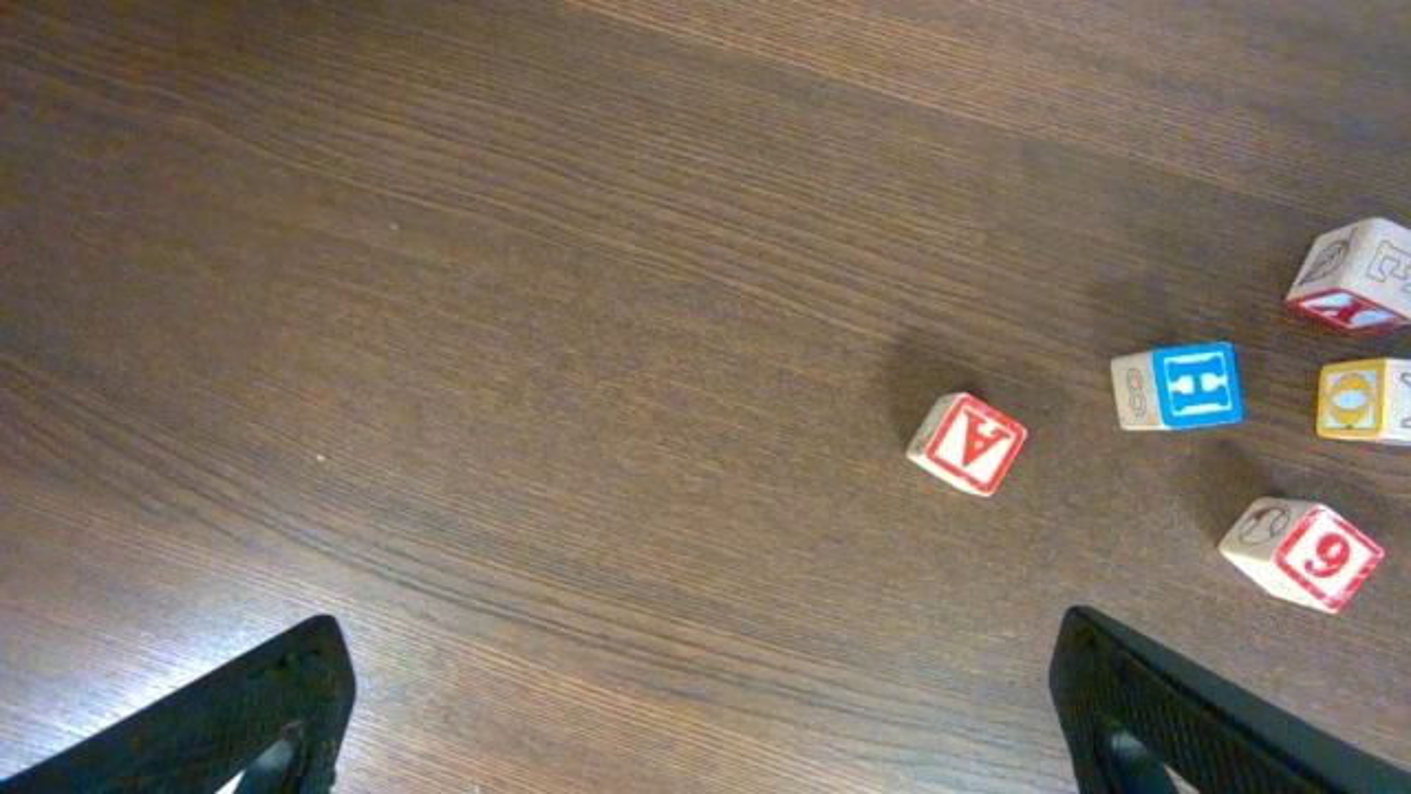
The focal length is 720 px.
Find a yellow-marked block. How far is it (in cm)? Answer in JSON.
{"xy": [1363, 398], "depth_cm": 27.1}
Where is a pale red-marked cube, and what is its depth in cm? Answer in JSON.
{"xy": [1356, 274], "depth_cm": 26.6}
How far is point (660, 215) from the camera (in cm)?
31.5
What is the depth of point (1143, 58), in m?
0.308
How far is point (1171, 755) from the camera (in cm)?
7.1
